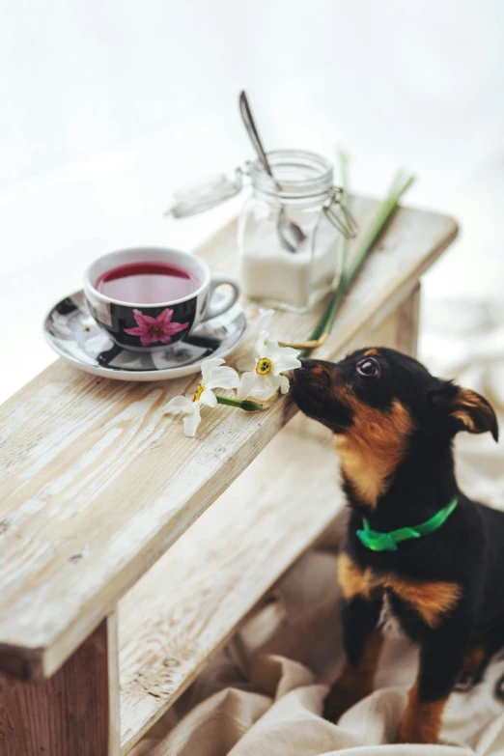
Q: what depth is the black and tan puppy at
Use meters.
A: roughly 0.946 m
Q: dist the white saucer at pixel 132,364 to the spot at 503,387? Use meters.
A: roughly 0.559 m
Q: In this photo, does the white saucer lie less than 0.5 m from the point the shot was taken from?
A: nope
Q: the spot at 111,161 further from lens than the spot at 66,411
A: yep
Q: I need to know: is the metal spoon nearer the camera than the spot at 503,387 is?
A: yep
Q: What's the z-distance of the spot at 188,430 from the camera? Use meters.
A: roughly 0.898 m
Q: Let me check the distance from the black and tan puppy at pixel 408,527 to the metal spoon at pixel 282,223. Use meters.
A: roughly 0.260 m
